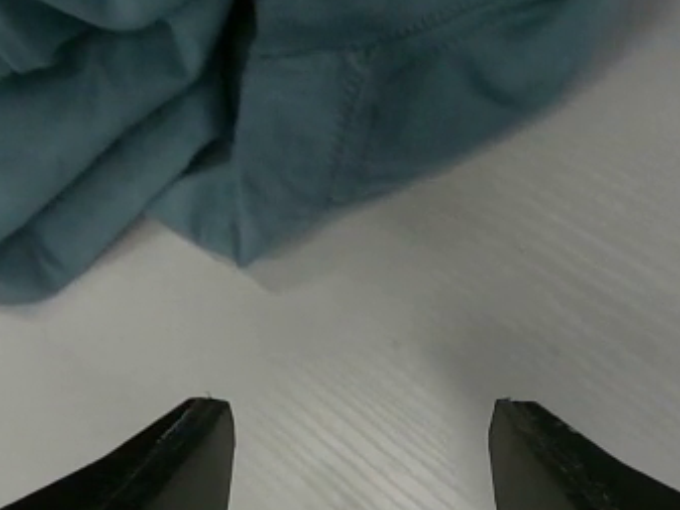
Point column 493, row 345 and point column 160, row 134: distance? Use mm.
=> 104 millimeters
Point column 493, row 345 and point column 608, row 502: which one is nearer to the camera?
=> Point column 608, row 502
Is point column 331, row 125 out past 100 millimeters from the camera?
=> Yes
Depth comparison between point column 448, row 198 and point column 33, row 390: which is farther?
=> Point column 33, row 390
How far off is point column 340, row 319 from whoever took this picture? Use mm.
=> 209 millimeters
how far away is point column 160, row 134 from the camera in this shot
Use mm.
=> 217 millimeters
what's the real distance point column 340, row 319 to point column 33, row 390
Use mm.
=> 111 millimeters
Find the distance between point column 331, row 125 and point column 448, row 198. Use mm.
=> 35 millimeters
